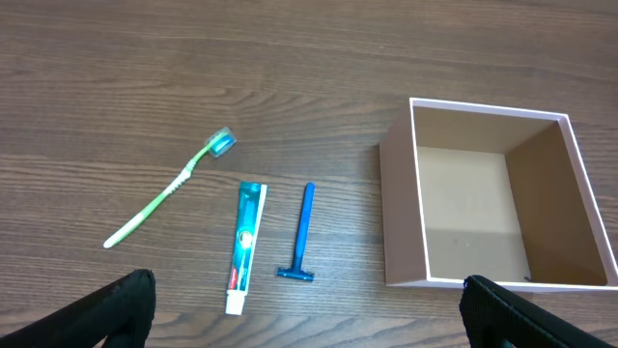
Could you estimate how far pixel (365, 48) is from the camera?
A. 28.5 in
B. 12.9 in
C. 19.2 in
C

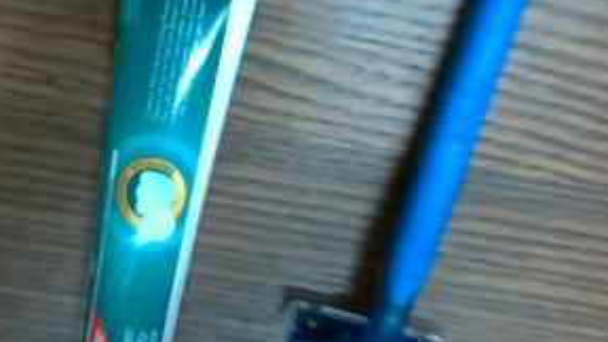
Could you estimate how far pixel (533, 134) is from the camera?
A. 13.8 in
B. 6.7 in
B

